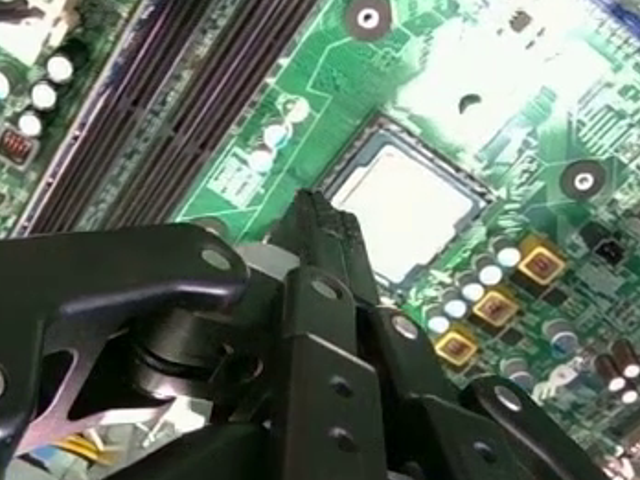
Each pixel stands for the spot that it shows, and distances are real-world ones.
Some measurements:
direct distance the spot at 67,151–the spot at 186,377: 84 mm.
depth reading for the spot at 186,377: 109 mm.
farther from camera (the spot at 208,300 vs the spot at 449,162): The spot at 449,162.
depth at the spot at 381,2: 184 mm.
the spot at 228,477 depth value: 77 mm.
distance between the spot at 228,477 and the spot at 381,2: 138 mm.
